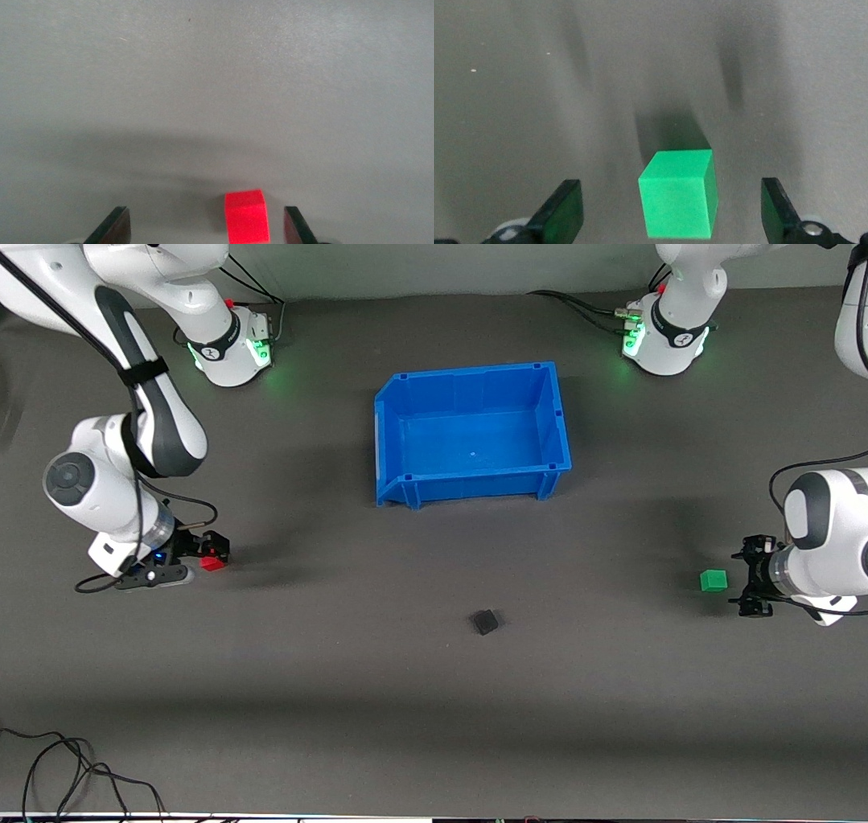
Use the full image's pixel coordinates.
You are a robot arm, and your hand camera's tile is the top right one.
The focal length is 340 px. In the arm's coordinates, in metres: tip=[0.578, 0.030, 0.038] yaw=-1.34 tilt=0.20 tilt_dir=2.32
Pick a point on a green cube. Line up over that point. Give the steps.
Green cube: pixel (678, 194)
Where the gripper would land: (675, 194)
Offset right in the picture: about 0.001 m
Offset up in the picture: about 0.001 m
Picture right, in the arm's axes = (cos(yaw), sin(yaw)) = (cos(-1.34), sin(-1.34)) = (0.229, -0.973)
Picture up, in the arm's axes = (-sin(yaw), cos(yaw)) = (0.973, 0.229)
Move = offset right * picture right + offset up * picture up = 0.001 * (0.229, -0.973) + 0.001 * (0.973, 0.229) = (0.001, -0.001) m
Goal = tip + move = (0.578, 0.030) + (0.001, -0.001) = (0.579, 0.029) m
Distance to move = sqrt(0.001^2 + (-0.001)^2) = 0.001 m
Lined up before moving (within 0.02 m)? 0.001 < 0.02, so yes
